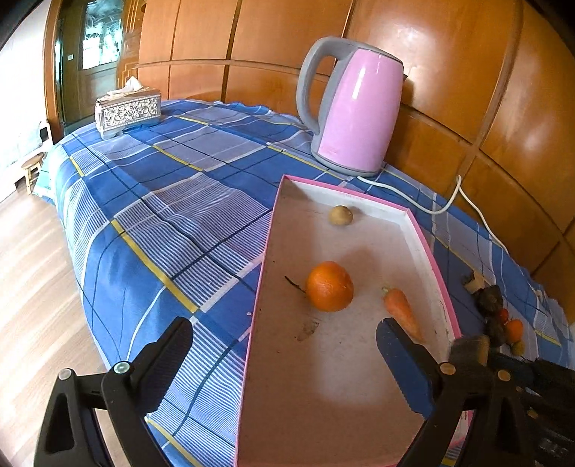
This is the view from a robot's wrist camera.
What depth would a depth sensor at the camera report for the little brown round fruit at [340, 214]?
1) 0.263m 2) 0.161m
1) 0.263m
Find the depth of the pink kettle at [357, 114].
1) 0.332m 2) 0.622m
1) 0.332m
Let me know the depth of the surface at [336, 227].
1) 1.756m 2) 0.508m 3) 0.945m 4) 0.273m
4) 0.273m
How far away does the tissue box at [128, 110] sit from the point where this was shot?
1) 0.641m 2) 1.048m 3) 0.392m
3) 0.392m
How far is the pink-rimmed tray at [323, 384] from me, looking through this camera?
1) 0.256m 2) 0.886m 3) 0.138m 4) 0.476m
3) 0.138m
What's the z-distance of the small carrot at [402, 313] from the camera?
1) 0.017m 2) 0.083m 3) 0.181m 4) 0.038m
3) 0.181m
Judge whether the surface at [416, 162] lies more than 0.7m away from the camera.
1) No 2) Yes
1) No
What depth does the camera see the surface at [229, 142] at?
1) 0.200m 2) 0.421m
2) 0.421m
